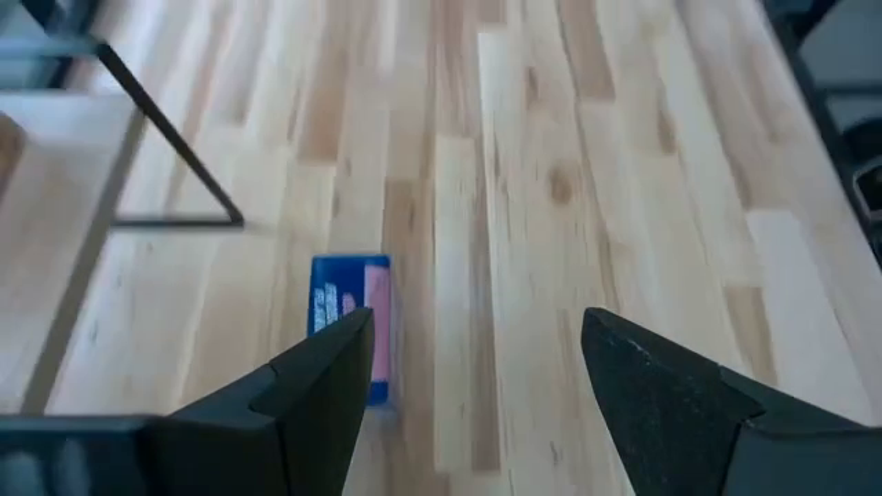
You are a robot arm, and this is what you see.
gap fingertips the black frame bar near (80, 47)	23.9 centimetres.
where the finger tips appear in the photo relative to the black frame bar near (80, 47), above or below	Below.
